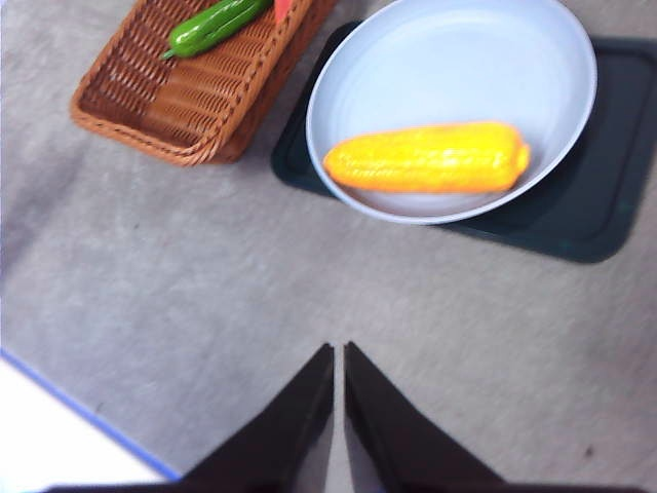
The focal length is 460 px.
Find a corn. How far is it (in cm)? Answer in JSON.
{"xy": [482, 156], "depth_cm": 28.3}
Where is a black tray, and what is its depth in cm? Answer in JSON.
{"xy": [576, 216], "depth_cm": 29.5}
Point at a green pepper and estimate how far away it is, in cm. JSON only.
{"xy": [218, 23], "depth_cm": 45.9}
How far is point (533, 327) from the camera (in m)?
0.283
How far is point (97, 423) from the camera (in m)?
0.365
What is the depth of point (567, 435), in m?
0.257
